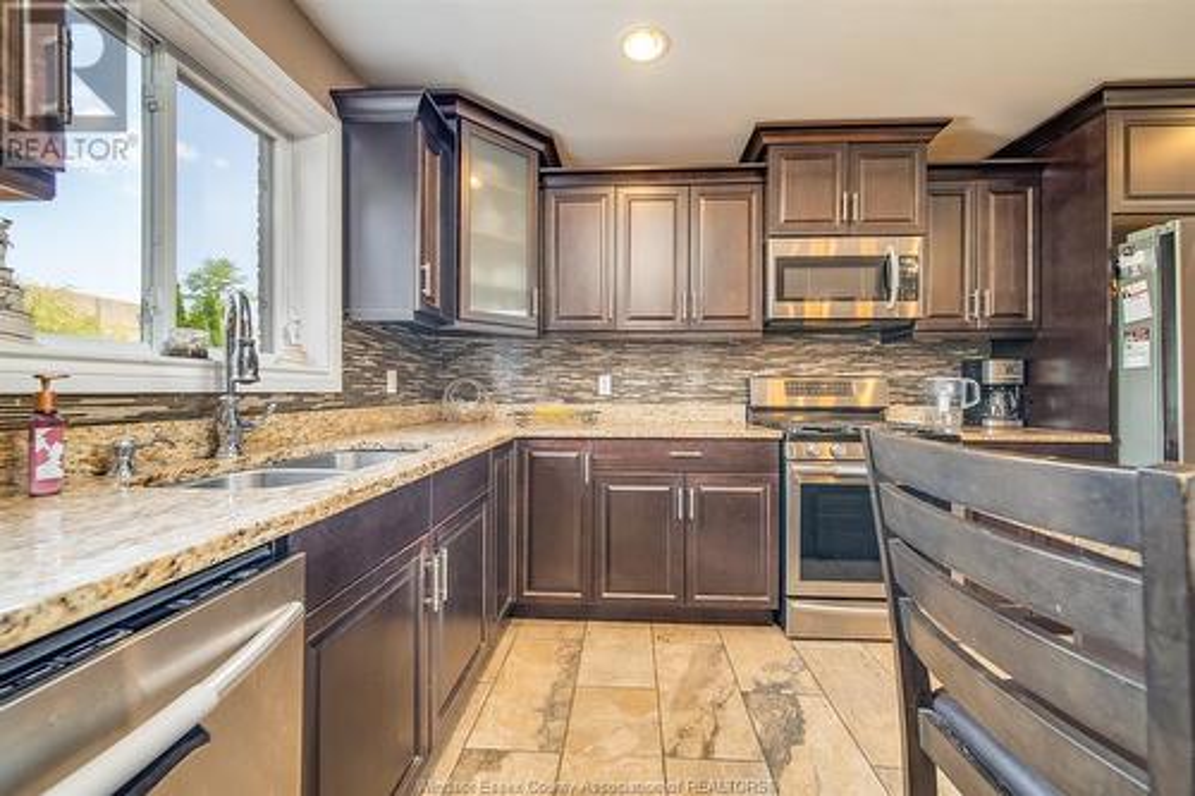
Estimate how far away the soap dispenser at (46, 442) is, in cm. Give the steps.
Edges: (46, 373), (46, 496)
True span ≈ 22.8 cm
Span in pixels = 496 - 373 = 123 px
Focal length ≈ 570 px
Distance = focal length * true span / span in pixels = 570 * 22.8 / 123 = 105.7 cm
